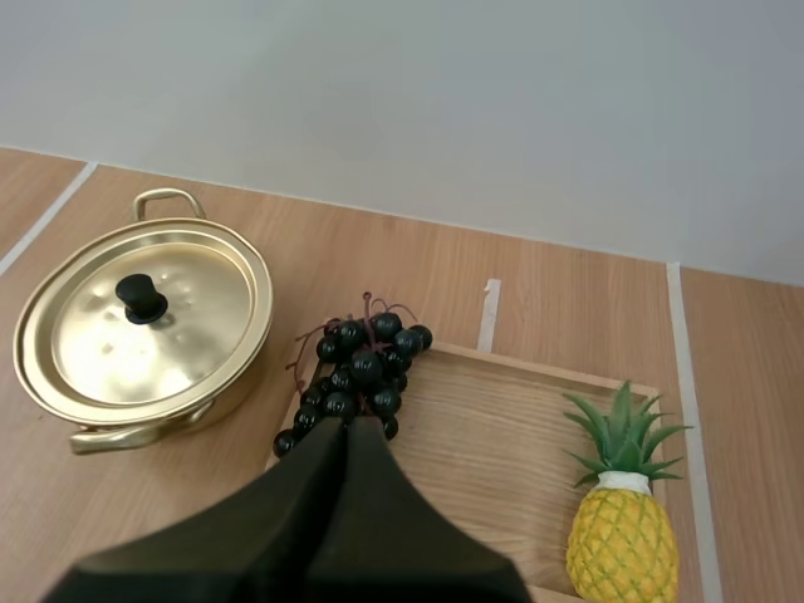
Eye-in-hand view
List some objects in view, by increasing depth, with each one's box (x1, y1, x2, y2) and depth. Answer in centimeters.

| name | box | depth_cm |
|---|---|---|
| yellow toy pineapple | [564, 382, 688, 603] | 26.2 |
| gold pot | [14, 188, 274, 455] | 31.8 |
| black grape bunch | [273, 291, 432, 457] | 32.0 |
| wooden tray | [389, 343, 621, 603] | 35.3 |

